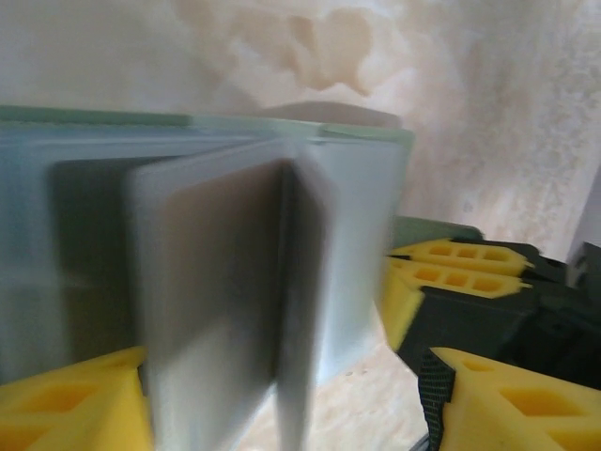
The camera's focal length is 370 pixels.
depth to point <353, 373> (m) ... 0.203
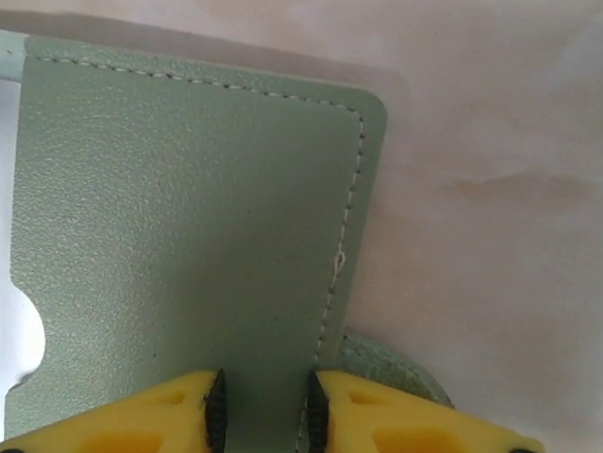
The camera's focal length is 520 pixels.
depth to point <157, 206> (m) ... 0.086
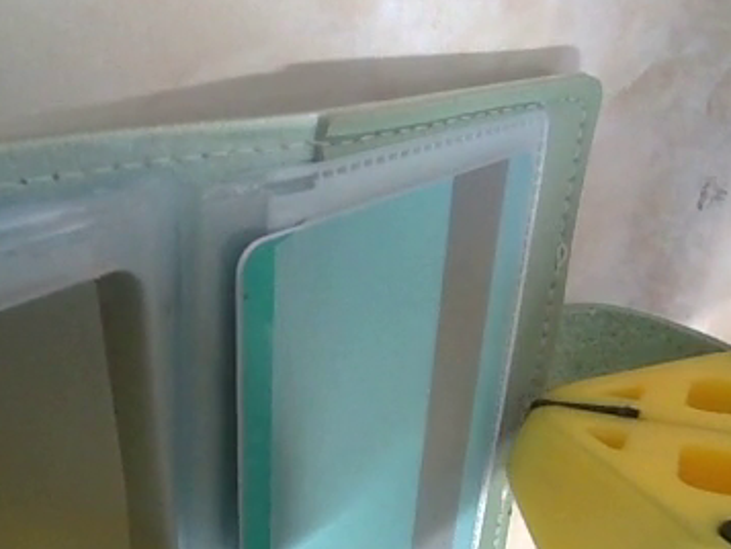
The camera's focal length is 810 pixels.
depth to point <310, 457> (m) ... 0.101
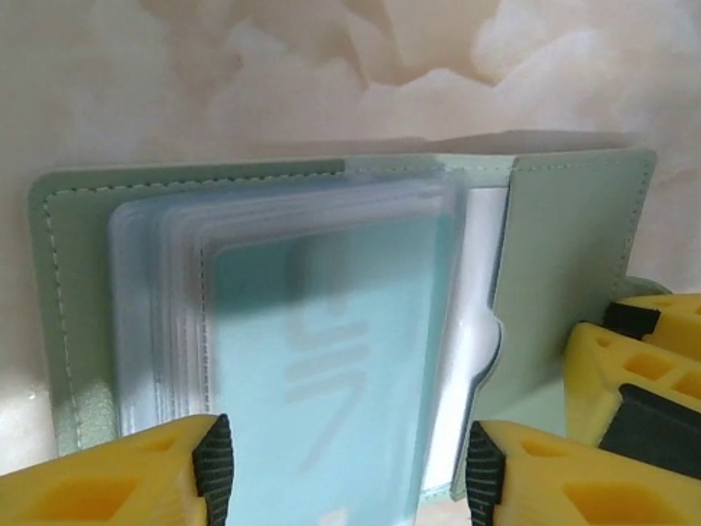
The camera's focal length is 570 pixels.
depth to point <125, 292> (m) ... 0.103
